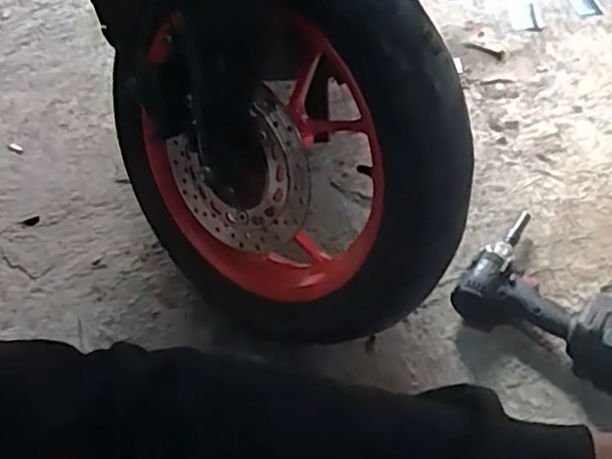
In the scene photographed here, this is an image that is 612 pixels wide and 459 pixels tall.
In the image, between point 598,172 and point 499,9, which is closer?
point 598,172

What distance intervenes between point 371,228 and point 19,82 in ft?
3.029

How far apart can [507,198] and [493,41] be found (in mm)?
477

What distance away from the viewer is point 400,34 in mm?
672

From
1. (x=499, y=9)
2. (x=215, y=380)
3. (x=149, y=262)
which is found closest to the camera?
(x=215, y=380)

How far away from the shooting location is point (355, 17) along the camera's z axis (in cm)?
68.0

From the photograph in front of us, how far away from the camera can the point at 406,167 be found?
71.5 cm

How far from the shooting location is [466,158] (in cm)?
68.1

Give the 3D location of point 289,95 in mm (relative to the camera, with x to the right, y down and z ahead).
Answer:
(-17, -145, 740)

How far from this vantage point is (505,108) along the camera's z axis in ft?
4.192

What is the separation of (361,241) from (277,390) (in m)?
0.439

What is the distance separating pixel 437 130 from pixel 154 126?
1.151 ft

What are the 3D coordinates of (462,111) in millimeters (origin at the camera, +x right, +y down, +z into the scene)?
(148, -112, 653)

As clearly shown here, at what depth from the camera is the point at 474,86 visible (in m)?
1.333

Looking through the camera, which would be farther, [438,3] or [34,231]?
[438,3]

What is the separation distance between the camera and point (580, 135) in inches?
47.84

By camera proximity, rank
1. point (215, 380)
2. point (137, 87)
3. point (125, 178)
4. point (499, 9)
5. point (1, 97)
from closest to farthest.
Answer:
point (215, 380), point (137, 87), point (125, 178), point (1, 97), point (499, 9)

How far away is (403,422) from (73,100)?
1.132 meters

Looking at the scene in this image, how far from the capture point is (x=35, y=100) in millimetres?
1334

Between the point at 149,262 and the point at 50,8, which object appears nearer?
the point at 149,262

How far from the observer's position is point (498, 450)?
1.167 feet

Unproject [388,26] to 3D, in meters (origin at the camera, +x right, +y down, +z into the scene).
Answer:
(0.081, -0.199, 0.674)

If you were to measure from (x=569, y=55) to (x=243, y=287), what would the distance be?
901 mm
